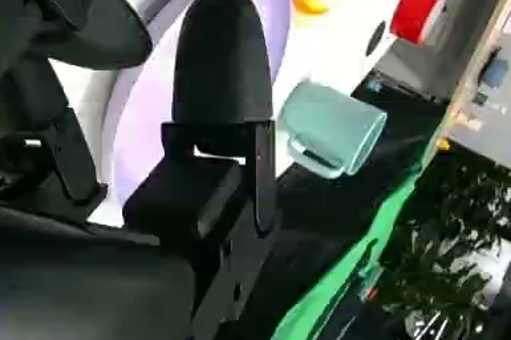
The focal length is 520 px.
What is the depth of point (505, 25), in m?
1.98
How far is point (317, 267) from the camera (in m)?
0.97
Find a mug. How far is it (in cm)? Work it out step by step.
Position in the image: (329, 130)
Endpoints: (306, 169), (344, 94)
Span in the image = sqrt((344 - 306)^2 + (169 - 94)^2) = 84 px
Physical span: about 9.1 cm
Distance = focal length * physical span / span in the image = 520 * 9.1 / 84 = 56.3 cm
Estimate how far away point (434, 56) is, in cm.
207.7
